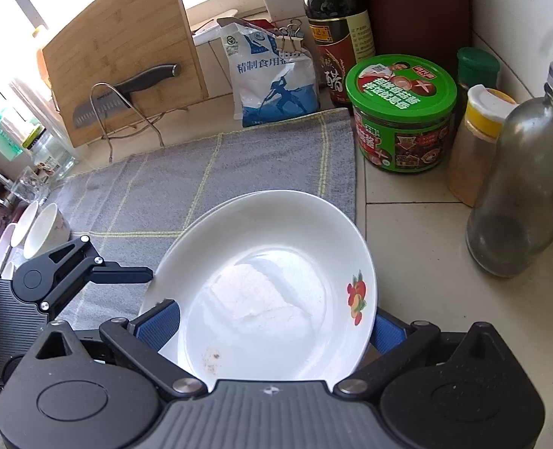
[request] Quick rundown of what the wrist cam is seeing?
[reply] A white oval dish with a small red and green motif sits at the centre, between the black gripper fingers. It's on a kitchen counter partly covered by a grey-blue cloth. Behind it are a wooden board, a knife with a dark handle, a blue and white bag and several jars and bottles.
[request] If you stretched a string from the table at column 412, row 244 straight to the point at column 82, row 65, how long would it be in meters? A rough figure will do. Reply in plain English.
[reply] The table at column 412, row 244 and the point at column 82, row 65 are 0.55 m apart.
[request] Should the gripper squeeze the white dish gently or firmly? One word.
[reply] Gently
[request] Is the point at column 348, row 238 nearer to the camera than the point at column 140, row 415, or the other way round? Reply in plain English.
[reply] In the depth comparison of the point at column 140, row 415 and the point at column 348, row 238, the closer one is the point at column 140, row 415.
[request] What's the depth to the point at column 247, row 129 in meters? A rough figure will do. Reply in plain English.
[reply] In camera coordinates, the point at column 247, row 129 has a depth of 0.35 m.
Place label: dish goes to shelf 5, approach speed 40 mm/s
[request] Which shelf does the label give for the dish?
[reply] Shelf 5
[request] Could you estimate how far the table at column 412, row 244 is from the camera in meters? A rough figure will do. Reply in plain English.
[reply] From the viewpoint of this photo, the table at column 412, row 244 is 0.21 m away.
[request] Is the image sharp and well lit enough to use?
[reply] Yes, it's bright and mostly sharp, with the top left corner washed out.
